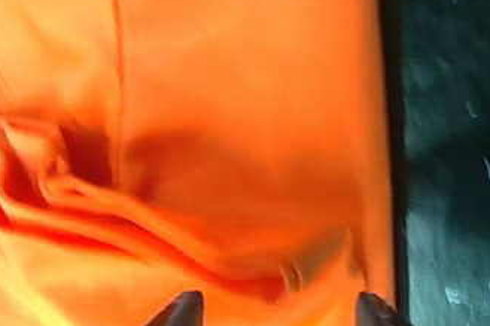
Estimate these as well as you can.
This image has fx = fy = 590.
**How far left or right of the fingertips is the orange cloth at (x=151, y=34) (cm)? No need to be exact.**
Maybe 4cm left.

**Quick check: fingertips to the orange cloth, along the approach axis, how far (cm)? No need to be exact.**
Estimated 8cm.

